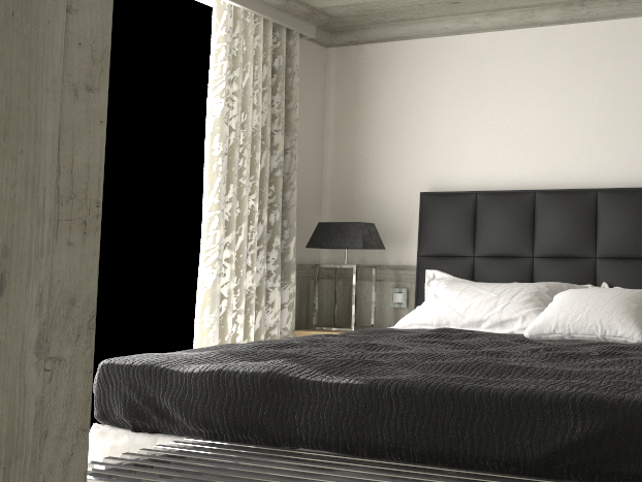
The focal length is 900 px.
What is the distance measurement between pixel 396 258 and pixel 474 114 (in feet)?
3.63

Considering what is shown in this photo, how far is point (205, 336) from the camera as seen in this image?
5307 millimetres

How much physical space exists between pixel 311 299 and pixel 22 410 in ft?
17.4

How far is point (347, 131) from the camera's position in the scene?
6.36m

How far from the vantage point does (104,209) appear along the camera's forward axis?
4933mm

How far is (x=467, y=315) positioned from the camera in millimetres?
5065

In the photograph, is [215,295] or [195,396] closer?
[195,396]

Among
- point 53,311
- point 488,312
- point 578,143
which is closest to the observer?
point 53,311

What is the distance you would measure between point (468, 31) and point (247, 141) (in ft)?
5.39

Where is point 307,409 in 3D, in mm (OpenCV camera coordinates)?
(-39, 538, 2987)

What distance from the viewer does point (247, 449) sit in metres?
2.94

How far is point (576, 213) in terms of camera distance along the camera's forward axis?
5296mm

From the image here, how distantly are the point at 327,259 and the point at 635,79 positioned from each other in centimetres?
245

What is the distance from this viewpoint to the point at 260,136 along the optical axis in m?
5.62

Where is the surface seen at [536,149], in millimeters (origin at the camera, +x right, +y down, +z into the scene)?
(1360, -579, 5585)

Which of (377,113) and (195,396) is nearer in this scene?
(195,396)

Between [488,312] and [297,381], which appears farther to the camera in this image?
[488,312]

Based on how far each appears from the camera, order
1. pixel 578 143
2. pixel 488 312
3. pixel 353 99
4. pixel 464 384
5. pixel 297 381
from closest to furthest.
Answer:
pixel 464 384
pixel 297 381
pixel 488 312
pixel 578 143
pixel 353 99

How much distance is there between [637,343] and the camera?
4.16 metres

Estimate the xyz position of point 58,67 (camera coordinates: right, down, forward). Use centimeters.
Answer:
(-31, -21, 112)

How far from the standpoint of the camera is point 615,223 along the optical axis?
16.9ft

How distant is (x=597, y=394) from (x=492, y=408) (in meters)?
0.31

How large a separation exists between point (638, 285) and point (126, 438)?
120 inches
